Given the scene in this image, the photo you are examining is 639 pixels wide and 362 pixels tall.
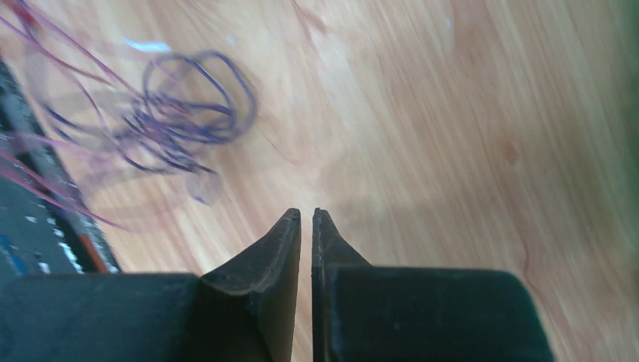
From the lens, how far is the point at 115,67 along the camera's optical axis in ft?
0.643

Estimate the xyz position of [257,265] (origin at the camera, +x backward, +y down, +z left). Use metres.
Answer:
(-0.083, 0.022, 0.015)

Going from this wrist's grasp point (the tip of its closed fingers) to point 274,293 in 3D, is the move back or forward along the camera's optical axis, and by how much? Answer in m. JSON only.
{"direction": "back", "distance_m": 0.070}

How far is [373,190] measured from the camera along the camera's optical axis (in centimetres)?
16.7

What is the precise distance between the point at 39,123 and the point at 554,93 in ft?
1.025

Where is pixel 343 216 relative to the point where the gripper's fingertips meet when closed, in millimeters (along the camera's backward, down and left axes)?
(-26, 2, -21)

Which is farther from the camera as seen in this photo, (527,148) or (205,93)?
(205,93)

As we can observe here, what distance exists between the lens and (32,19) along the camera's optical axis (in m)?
0.206

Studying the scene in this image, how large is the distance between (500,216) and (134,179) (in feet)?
0.712

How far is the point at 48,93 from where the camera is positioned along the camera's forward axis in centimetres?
21.7

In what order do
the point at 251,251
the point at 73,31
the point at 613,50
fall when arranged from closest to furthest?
the point at 251,251, the point at 613,50, the point at 73,31

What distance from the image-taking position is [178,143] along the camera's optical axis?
0.195 m

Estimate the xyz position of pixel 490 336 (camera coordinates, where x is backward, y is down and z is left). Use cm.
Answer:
(-3.0, 1.5, -1.6)

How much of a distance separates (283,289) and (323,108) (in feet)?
0.320

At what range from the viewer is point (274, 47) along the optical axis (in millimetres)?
164

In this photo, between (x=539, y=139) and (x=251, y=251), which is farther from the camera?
(x=539, y=139)

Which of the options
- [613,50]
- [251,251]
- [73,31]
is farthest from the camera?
[73,31]

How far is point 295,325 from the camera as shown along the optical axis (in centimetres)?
20.3

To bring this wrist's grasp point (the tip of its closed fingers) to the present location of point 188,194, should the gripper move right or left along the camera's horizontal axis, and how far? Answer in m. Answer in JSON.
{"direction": "left", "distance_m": 0.074}

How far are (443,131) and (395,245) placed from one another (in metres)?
0.063

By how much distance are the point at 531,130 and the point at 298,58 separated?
11.2 centimetres

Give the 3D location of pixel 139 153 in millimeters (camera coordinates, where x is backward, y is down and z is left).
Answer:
(-206, -16, 114)

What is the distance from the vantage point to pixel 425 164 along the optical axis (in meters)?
0.156

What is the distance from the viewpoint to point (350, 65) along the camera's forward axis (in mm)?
155

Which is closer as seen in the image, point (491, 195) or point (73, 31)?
point (491, 195)

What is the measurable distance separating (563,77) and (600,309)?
0.108 meters

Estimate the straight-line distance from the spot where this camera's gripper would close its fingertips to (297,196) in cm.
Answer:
3.2
